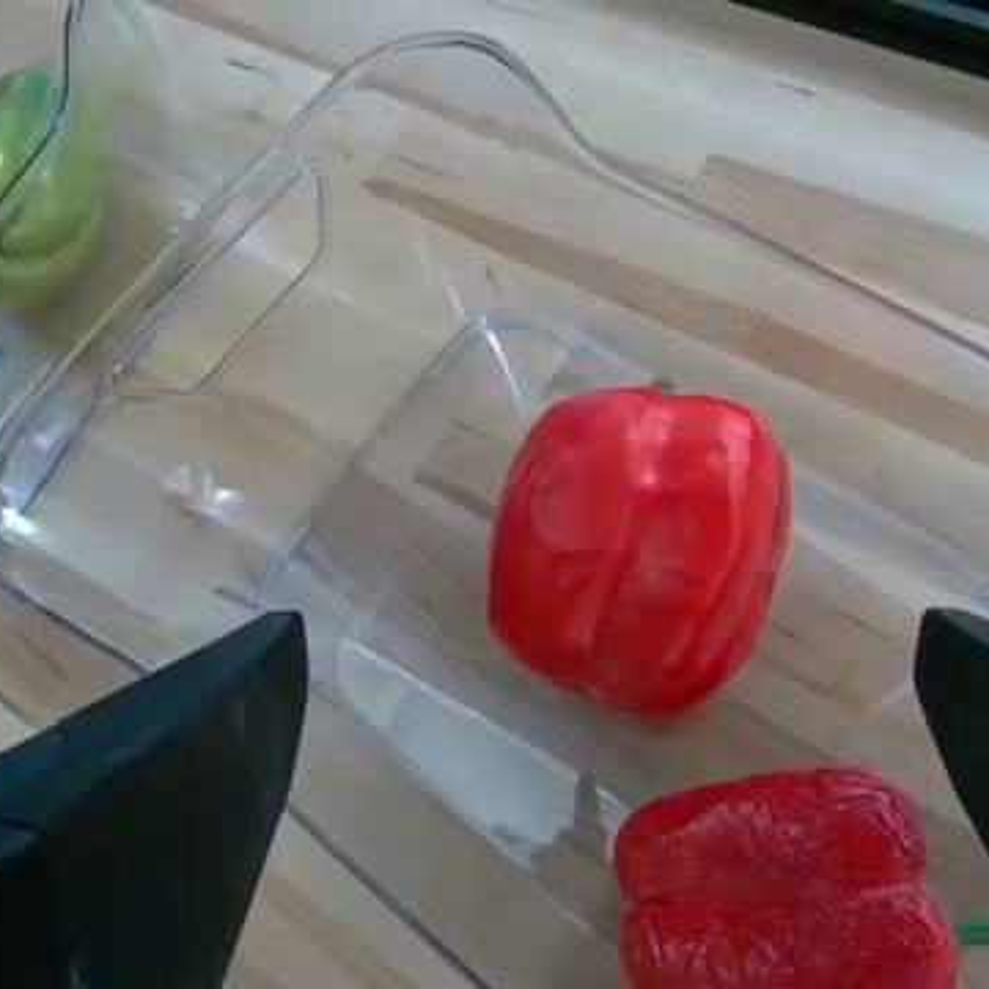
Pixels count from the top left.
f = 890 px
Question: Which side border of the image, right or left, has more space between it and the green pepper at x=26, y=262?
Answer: Right.

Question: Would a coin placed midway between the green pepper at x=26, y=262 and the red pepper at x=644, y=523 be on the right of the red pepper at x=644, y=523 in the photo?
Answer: No.

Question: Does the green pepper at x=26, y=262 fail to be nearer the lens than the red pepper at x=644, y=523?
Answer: Yes.

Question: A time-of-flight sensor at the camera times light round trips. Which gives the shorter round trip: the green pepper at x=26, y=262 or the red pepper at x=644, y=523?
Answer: The red pepper.

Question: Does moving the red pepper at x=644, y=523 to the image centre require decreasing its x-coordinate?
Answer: Yes.

